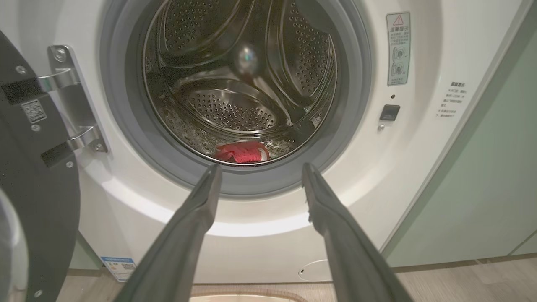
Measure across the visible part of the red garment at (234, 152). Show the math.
Actual span ≈ 11.3 cm
Edges: (215, 154), (267, 150)
Span in the image = √((267 - 215)² + (154 - 150)²) = 52 px
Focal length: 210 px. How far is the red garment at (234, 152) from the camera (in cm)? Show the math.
Depth = focal length · actual span / span in the image = 210 · 11.3 / 52 = 45.6 cm
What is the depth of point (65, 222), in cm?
24.3
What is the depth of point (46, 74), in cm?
22.1
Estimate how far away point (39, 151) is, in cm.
20.3
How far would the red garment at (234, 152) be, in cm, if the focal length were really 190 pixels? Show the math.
Depth = focal length · actual span / span in the image = 190 · 11.3 / 52 = 41.3 cm
